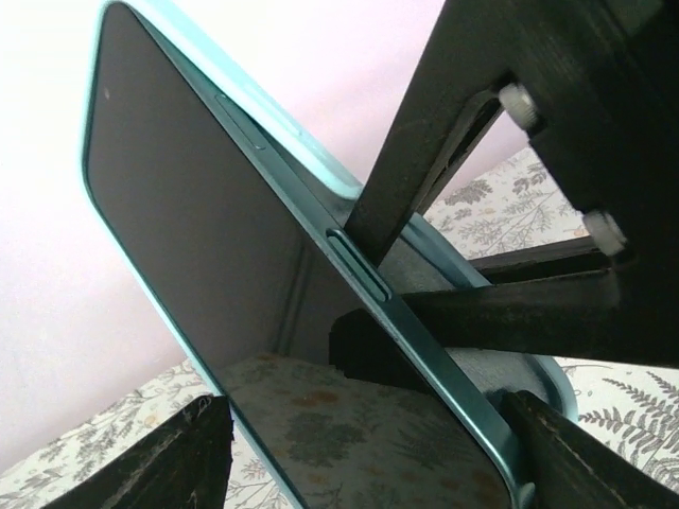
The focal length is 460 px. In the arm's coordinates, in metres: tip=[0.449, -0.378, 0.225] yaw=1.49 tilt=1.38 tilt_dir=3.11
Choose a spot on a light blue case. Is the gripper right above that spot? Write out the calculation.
Light blue case: pixel (177, 34)
Spot straight below the gripper: (368, 432)
Gap right in the image ≈ -0.021 m
Gap up in the image ≈ 0.051 m
Image right, in the arm's axes = (cos(yaw), sin(yaw)) = (cos(1.49), sin(1.49)) = (0.081, 0.997)
Image up, in the arm's axes = (-sin(yaw), cos(yaw)) = (-0.997, 0.081)
Move = gap right * image right + gap up * image up = -0.021 * (0.081, 0.997) + 0.051 * (-0.997, 0.081) = (-0.053, -0.017) m
Target = tip + move = (0.449, -0.378) + (-0.053, -0.017) = (0.396, -0.395) m
Distance to move = sqrt((-0.053)^2 + (-0.017)^2) = 0.056 m
Lined up (within 0.02 m)? 0.056 >= 0.02, so no
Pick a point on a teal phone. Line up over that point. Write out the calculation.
Teal phone: pixel (218, 209)
Spot straight below the gripper: (368, 432)
Gap right in the image ≈ -0.025 m
Gap up in the image ≈ 0.037 m
Image right, in the arm's axes = (cos(yaw), sin(yaw)) = (cos(1.49), sin(1.49)) = (0.081, 0.997)
Image up, in the arm's axes = (-sin(yaw), cos(yaw)) = (-0.997, 0.081)
Move = gap right * image right + gap up * image up = -0.025 * (0.081, 0.997) + 0.037 * (-0.997, 0.081) = (-0.039, -0.022) m
Target = tip + move = (0.449, -0.378) + (-0.039, -0.022) = (0.410, -0.400) m
Distance to move = sqrt((-0.039)^2 + (-0.022)^2) = 0.045 m
Lined up before the move (within 0.02 m)? 0.045 >= 0.02, so no
